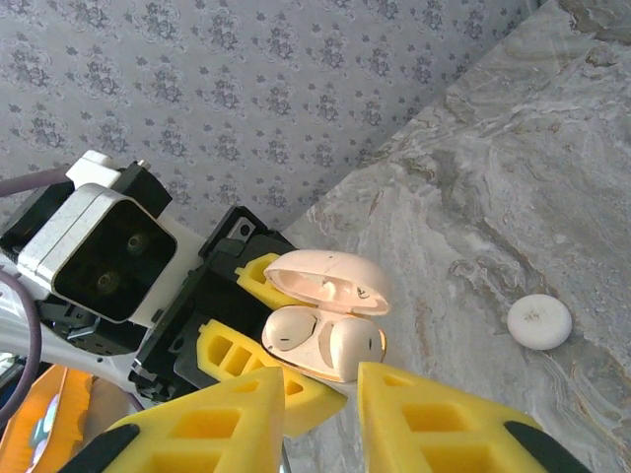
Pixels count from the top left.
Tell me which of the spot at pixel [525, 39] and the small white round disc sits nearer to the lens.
the small white round disc
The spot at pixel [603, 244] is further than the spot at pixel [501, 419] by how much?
approx. 285 millimeters
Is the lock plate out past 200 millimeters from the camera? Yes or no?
not found
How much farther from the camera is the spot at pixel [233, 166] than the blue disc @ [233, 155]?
can't see any blue disc
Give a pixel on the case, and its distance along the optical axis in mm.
[320, 340], 137 millimeters
